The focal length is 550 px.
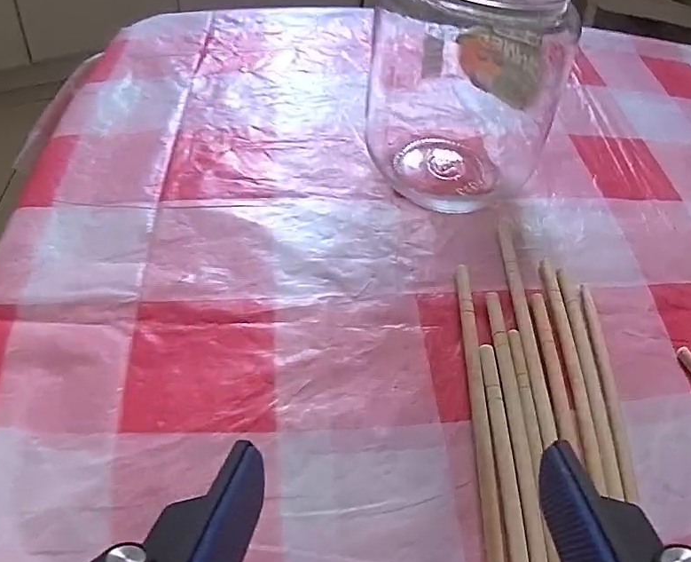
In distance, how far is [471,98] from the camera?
20.1cm

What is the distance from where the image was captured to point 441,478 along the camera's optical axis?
0.168 meters

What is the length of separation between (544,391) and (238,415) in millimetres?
109

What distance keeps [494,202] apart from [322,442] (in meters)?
0.140

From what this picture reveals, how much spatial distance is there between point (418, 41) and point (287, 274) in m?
0.103

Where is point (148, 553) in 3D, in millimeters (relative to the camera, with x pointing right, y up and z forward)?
(-32, -43, 76)

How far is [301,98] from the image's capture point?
11.81 inches

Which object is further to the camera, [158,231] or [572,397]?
[158,231]

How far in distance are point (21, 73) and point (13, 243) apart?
43.67 inches

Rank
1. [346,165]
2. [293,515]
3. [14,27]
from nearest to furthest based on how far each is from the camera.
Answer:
1. [293,515]
2. [346,165]
3. [14,27]

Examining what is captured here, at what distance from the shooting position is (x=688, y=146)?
0.975 ft

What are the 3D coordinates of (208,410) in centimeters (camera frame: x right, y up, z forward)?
(-4.7, -4.3, 18.0)

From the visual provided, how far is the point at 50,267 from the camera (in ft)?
0.704

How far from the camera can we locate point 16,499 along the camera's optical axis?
0.495 ft

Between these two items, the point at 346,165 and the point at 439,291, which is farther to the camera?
the point at 346,165

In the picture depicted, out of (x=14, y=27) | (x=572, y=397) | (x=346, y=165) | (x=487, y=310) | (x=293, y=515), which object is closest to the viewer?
(x=293, y=515)

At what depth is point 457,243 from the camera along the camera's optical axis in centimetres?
23.5

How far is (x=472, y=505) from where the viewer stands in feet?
0.532

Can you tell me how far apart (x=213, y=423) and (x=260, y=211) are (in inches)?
3.98

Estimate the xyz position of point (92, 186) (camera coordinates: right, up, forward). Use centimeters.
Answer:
(-12.5, 4.8, 24.8)

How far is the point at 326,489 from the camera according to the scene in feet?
0.539

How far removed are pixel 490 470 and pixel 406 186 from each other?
0.424 ft

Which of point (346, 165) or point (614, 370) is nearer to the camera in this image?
point (614, 370)
